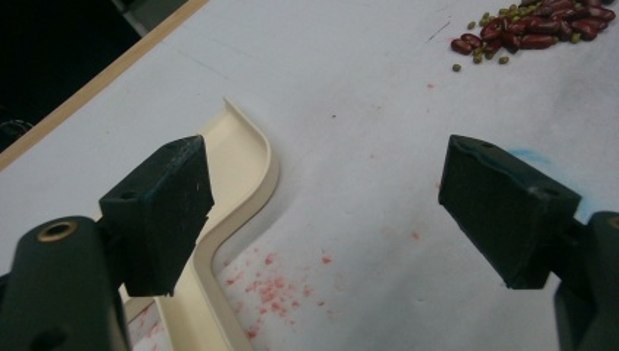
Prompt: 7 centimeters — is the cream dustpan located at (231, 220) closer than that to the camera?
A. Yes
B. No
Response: B. No

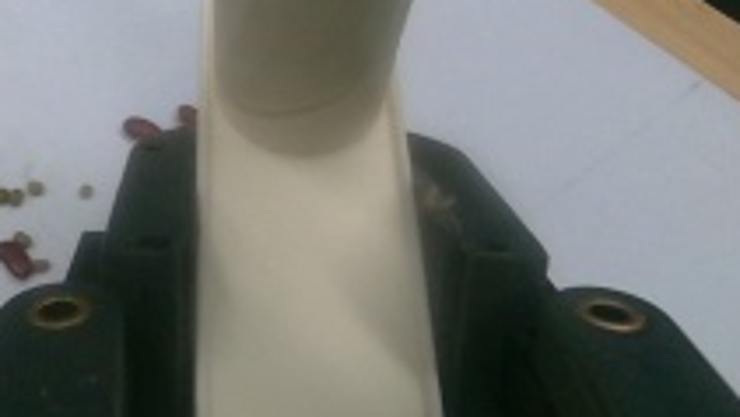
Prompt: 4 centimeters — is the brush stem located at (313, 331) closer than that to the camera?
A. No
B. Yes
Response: A. No

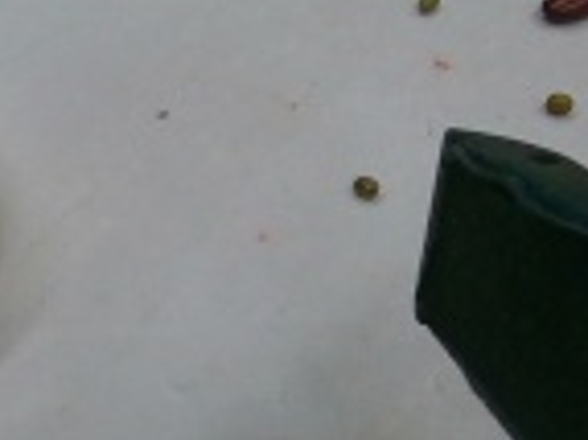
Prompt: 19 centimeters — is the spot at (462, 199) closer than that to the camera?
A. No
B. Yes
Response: B. Yes

